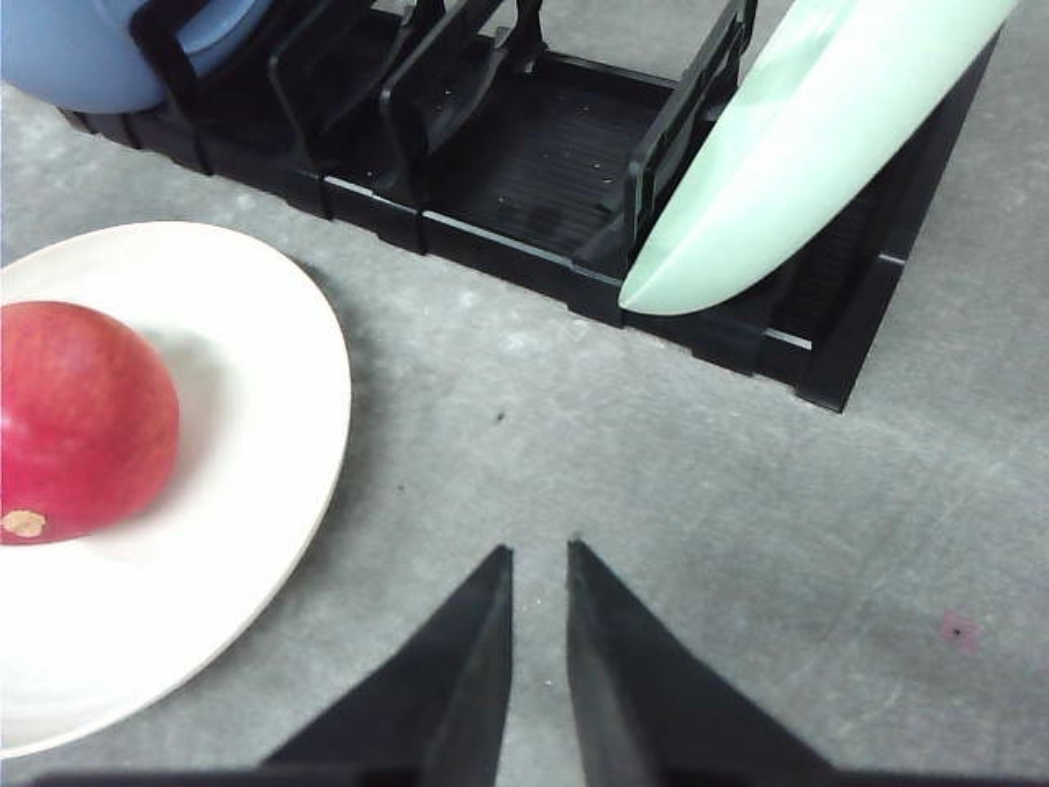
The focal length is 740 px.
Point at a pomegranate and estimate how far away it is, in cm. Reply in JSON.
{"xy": [89, 413], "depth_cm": 22.2}
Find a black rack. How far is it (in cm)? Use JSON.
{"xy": [515, 159], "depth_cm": 32.4}
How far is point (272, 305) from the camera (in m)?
0.299
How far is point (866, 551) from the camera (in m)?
0.230
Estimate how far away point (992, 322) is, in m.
0.263
